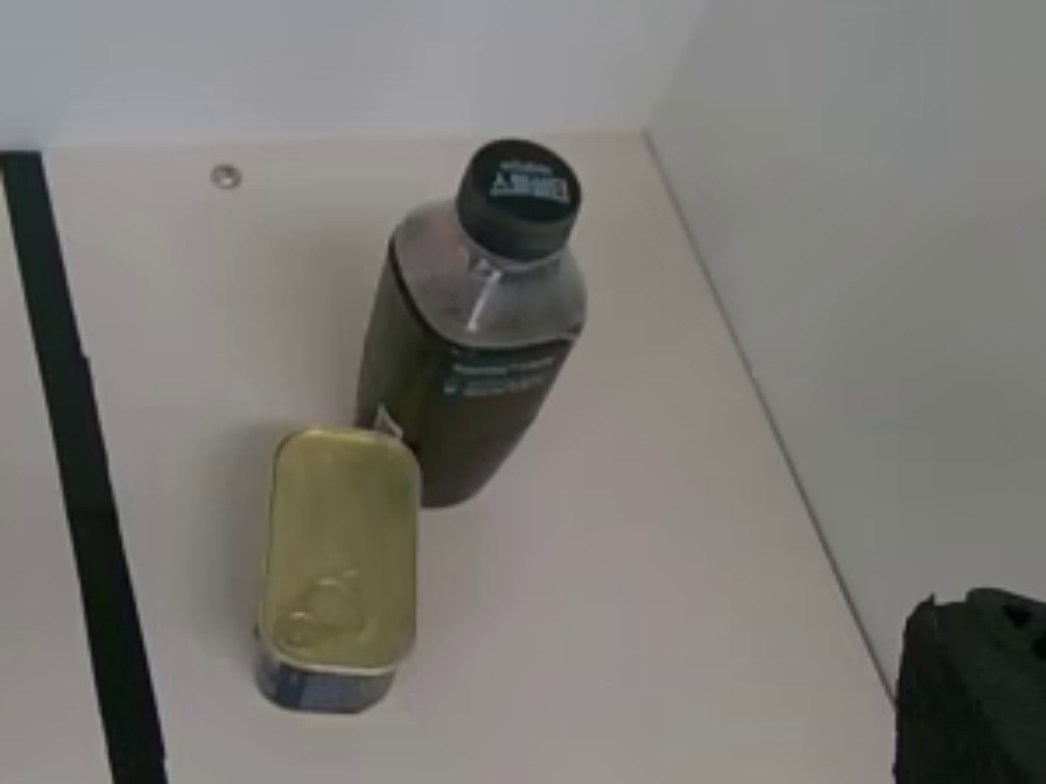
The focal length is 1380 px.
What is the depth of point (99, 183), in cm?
61.4
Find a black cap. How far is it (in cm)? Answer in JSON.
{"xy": [516, 194], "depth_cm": 45.1}
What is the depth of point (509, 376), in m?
0.494
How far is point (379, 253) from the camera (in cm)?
63.8
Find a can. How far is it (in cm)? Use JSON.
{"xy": [337, 607], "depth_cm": 49.3}
